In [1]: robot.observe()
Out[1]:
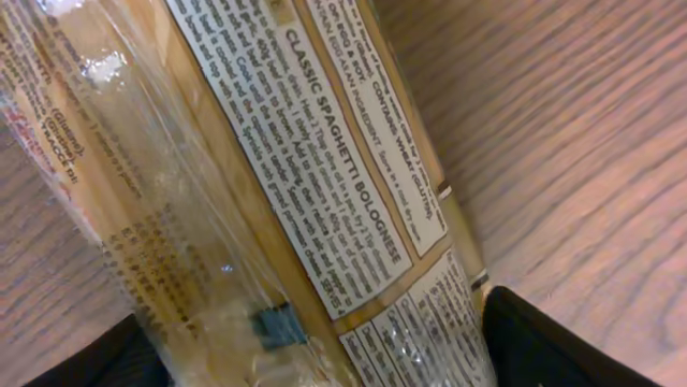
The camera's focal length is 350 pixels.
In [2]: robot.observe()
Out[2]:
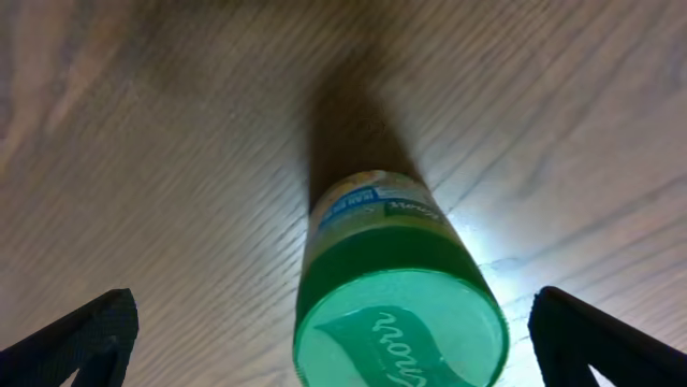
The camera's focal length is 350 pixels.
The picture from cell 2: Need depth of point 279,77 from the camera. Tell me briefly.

The scene depth at point 279,77 is 0.155 m.

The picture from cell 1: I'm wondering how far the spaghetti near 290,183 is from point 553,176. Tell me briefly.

Point 553,176 and the spaghetti near 290,183 are 0.081 m apart.

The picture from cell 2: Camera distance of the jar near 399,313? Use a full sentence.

The jar near 399,313 appears at a camera distance of 0.099 m.

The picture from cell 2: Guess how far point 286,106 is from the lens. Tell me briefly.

The camera is separated from point 286,106 by 0.160 m.

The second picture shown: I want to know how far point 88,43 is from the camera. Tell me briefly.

Looking through the camera, point 88,43 is about 0.149 m away.

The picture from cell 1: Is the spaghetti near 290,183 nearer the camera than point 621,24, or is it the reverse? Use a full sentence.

Depth-wise, of the spaghetti near 290,183 and point 621,24, the nearer is the spaghetti near 290,183.

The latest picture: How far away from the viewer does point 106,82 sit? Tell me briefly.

Point 106,82 lies at roughly 0.155 m from the camera.

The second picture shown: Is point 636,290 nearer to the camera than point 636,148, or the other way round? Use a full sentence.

Of point 636,148 and point 636,290, the one in front from the camera's view is point 636,148.

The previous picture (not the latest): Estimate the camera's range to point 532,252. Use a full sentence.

The distance from the camera to point 532,252 comes out to 0.104 m.

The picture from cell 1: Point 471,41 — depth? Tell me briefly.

Point 471,41 appears at a camera distance of 0.093 m.

